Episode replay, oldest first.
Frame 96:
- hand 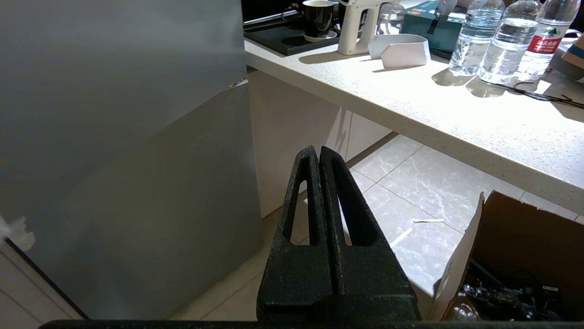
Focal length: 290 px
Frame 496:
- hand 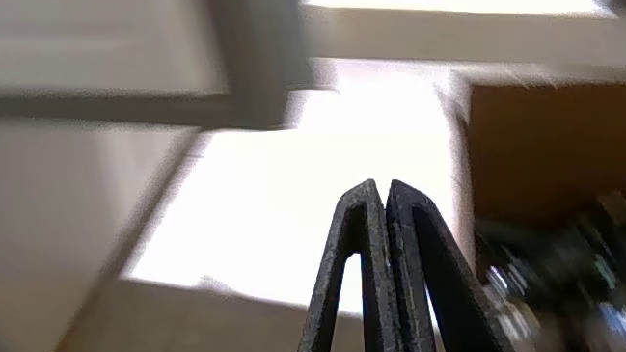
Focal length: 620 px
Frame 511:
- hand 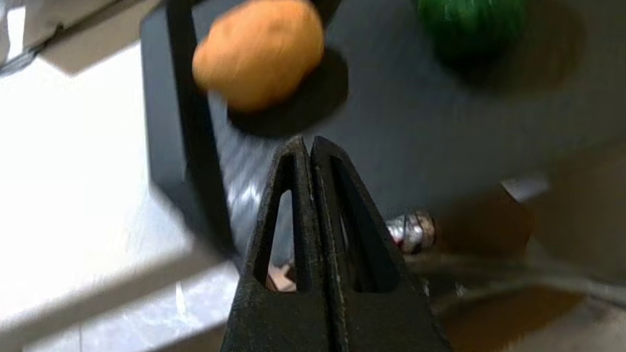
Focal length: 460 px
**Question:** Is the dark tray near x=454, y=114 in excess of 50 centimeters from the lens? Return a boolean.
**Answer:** False

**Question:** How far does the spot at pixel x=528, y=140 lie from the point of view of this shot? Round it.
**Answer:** 27 centimeters

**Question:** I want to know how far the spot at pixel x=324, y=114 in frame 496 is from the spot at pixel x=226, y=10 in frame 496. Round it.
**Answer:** 122 centimeters

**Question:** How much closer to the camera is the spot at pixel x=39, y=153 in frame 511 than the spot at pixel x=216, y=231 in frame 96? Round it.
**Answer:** 58 centimeters

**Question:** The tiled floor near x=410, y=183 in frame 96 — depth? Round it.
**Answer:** 146 centimeters

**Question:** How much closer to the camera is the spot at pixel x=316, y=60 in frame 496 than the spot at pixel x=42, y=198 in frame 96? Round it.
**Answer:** 20 centimeters

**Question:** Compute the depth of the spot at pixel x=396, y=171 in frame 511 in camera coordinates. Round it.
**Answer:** 27 centimeters

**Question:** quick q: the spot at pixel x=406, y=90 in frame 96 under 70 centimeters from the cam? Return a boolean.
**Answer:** True

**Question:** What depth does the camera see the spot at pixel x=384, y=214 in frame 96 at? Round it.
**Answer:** 133 centimeters

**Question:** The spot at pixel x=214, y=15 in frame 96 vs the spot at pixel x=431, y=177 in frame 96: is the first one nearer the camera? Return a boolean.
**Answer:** True

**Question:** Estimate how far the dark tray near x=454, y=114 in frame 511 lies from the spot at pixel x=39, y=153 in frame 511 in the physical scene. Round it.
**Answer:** 31 centimeters

